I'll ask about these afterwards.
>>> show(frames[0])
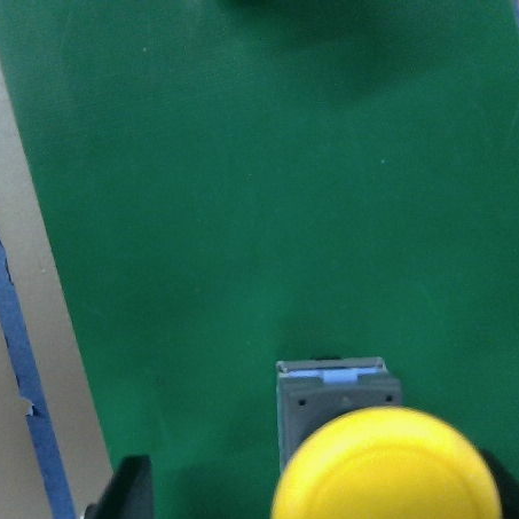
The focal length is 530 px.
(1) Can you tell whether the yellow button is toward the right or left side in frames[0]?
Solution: right
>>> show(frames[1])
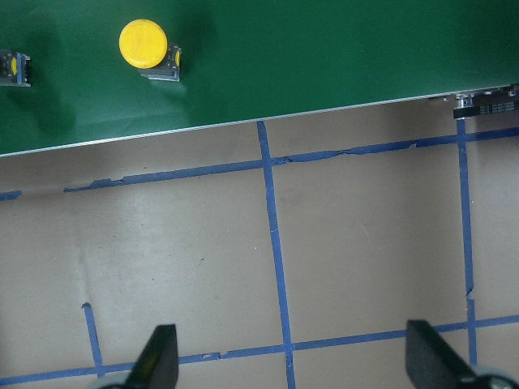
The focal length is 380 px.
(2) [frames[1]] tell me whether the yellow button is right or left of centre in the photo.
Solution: left
